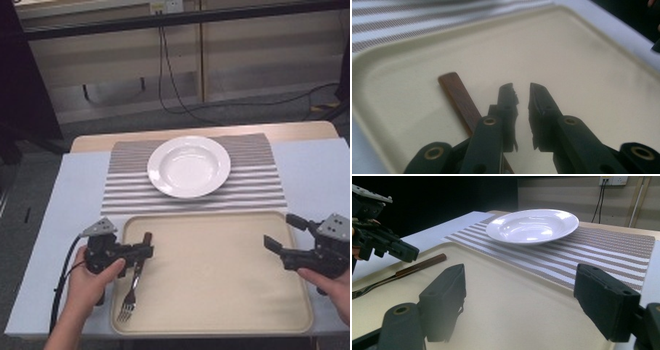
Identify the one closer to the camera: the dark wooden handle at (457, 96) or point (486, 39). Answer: dark wooden handle at (457, 96)
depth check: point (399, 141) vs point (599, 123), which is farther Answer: point (599, 123)
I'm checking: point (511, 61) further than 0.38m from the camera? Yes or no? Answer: no
